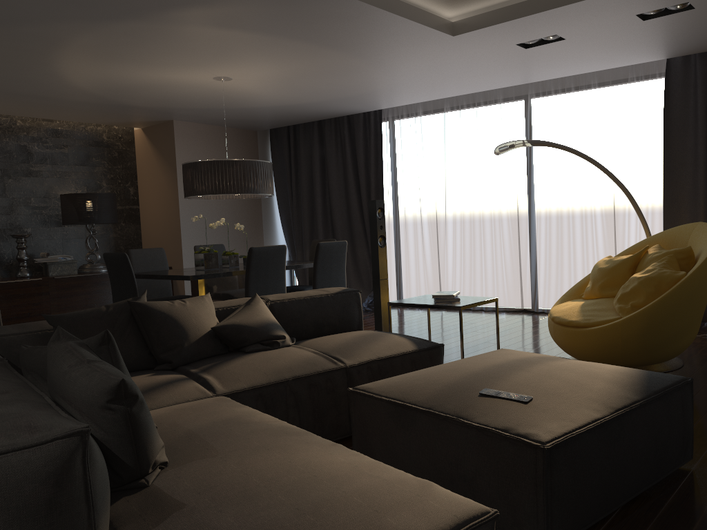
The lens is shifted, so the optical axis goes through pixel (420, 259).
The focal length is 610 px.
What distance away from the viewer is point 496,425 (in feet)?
6.73

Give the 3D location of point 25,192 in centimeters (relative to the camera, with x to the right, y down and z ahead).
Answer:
(-459, -77, 705)

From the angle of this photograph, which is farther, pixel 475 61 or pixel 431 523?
pixel 475 61

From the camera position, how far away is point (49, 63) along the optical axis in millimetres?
4860

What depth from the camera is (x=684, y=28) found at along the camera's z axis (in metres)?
4.70

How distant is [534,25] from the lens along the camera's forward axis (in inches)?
176

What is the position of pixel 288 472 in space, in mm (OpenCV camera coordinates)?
(-358, 578, 1645)

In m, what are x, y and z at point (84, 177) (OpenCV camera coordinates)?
(-4.18, -1.01, 7.57)

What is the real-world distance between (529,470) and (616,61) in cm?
468

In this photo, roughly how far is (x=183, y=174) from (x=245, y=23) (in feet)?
5.91

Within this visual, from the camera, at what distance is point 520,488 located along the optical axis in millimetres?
1934

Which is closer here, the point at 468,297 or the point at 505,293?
the point at 468,297

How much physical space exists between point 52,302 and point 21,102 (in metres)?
2.12

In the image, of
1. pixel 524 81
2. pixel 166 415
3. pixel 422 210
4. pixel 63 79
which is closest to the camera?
pixel 166 415

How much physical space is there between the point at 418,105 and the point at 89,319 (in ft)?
17.8

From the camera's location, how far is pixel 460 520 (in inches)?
55.3

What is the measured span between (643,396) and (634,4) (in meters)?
2.94

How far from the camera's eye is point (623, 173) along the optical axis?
6392 millimetres

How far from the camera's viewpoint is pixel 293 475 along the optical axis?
162cm

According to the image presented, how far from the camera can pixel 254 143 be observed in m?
8.55

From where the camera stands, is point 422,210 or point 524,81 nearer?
point 524,81

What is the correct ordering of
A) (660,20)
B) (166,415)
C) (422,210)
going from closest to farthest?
(166,415), (660,20), (422,210)

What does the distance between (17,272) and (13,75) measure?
251 centimetres
